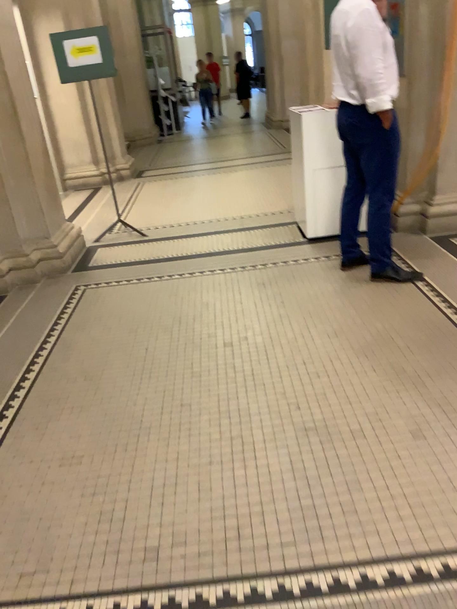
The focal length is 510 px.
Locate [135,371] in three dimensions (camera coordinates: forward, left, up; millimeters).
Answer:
(2662, 481, -384)

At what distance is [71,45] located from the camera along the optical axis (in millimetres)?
4348

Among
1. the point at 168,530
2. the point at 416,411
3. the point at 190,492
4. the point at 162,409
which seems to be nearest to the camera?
the point at 168,530

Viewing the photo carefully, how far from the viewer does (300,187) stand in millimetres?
4172

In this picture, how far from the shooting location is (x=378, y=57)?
2719mm

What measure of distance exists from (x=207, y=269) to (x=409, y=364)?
1.90 m

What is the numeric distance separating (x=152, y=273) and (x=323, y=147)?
1638 millimetres

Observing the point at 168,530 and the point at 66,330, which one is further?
the point at 66,330

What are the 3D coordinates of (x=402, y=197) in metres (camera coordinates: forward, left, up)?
(3.97, -1.37, 0.79)

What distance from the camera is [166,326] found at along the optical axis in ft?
10.2

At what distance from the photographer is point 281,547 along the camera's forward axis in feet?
5.24

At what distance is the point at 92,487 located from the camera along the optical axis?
1917 mm

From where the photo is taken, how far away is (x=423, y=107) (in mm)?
3744

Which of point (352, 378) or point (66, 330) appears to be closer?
point (352, 378)

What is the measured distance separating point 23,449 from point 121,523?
2.21ft

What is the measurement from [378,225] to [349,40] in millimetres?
1072

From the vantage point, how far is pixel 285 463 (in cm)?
193

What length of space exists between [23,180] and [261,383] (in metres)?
2.66

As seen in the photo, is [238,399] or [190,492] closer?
[190,492]

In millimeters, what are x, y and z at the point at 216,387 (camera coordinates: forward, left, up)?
(2451, 52, -434)

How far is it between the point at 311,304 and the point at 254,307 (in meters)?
0.36

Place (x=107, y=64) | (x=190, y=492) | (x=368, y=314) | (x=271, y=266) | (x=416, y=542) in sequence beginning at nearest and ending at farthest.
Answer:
(x=416, y=542) < (x=190, y=492) < (x=368, y=314) < (x=271, y=266) < (x=107, y=64)

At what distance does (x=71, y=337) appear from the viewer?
3092 mm
